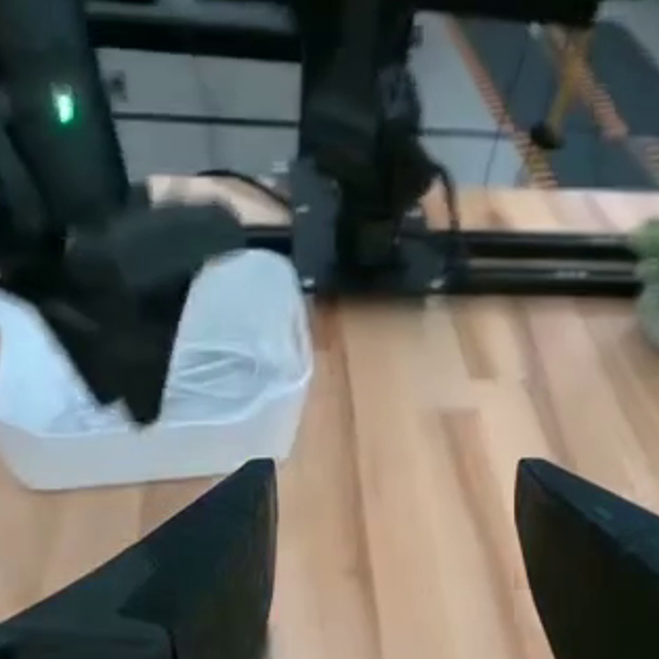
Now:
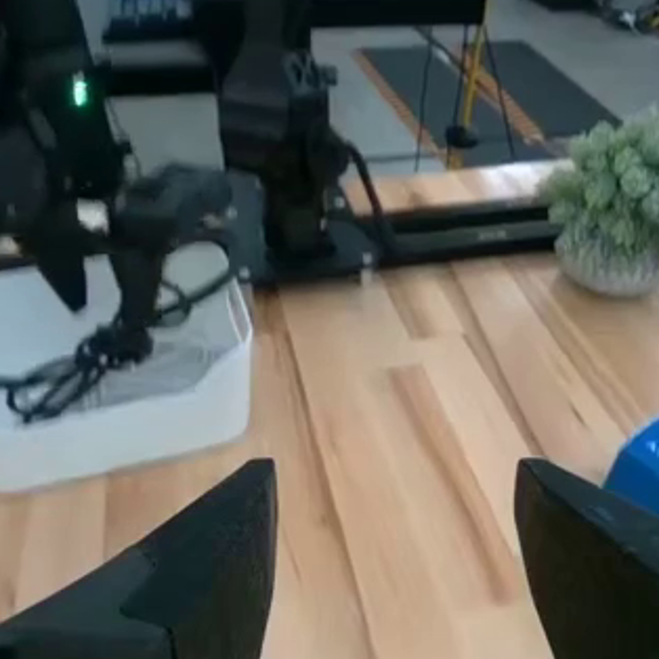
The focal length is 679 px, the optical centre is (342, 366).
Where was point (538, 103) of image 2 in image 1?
[627, 96]
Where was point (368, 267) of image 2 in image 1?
[435, 292]
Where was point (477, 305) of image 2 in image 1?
[543, 348]
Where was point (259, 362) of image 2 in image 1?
[311, 383]
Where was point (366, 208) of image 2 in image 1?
[443, 227]
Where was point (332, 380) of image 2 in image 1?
[383, 413]
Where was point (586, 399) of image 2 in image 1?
[644, 476]
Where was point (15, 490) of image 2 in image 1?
[53, 486]
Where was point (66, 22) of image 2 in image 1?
moved
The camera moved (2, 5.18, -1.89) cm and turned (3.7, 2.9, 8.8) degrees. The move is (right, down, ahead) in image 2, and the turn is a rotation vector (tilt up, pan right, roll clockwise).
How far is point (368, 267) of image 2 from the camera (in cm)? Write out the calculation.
Same point in image 1: (435, 292)
Lens distortion: small
With the camera's turn undone = (435, 292) rotated by (-3.7, -2.9, -8.8) degrees = (391, 326)
Parallax in y = 326 - 267 = 59 px
Pixels from centre = 326 - 366 = -40 px
Depth = (focal length × move down - pixels from centre × move ahead) / parallax = (679 × 5.18 - (-40) × (-1.89)) / 59 = (3517.22 - 75.6) / 59 = 3441.62 / 59 = 58.3 cm
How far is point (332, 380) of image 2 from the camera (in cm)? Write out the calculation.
Same point in image 1: (383, 413)
Lens distortion: small
With the camera's turn undone = (383, 413) rotated by (-3.7, -2.9, -8.8) degrees = (359, 453)
Parallax in y = 453 - 380 = 73 px
Pixels from centre = 453 - 366 = 87 px
Depth = (focal length × move down - pixels from centre × move ahead) / parallax = (679 × 5.18 - 87 × (-1.89)) / 73 = (3517.22 - (-164.43)) / 73 = 3681.65 / 73 = 50.4 cm
